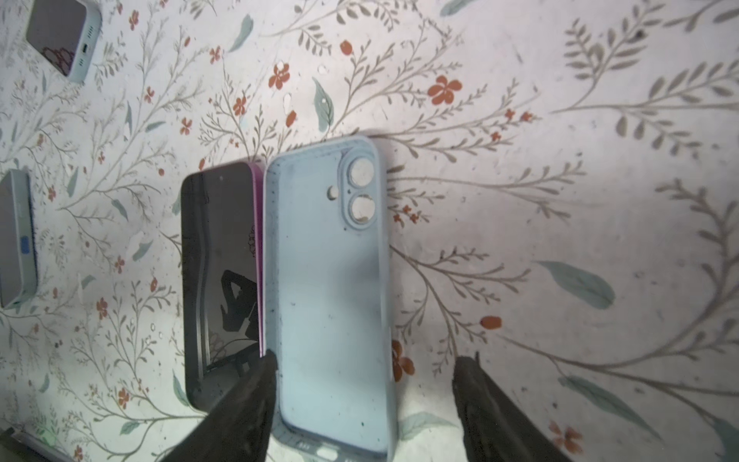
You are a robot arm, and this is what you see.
Q1. From the wrist camera, does the pale blue silicone case at pixel (327, 307) show up left or right of the gripper?
Options: left | right
A1. left

Q2. what's the in-plane offset to the phone at pixel (62, 32) from the tool tip's line
Options: left 33.1 centimeters; up 13.8 centimeters | right 33.1 centimeters; down 13.8 centimeters | right 33.1 centimeters; up 13.8 centimeters | left 33.1 centimeters; down 13.8 centimeters
A2. left 33.1 centimeters; up 13.8 centimeters

Q3. How far ahead, along the approach direction, is the pale blue silicone case at pixel (327, 307) from the gripper fingers?
Options: 4.6 centimeters | 8.2 centimeters
A3. 4.6 centimeters

Q4. Report the distance the phone at pixel (62, 32) lies ahead of the fingertips along the gripper's heading.
Options: 26.9 centimeters | 43.2 centimeters | 16.8 centimeters
A4. 26.9 centimeters

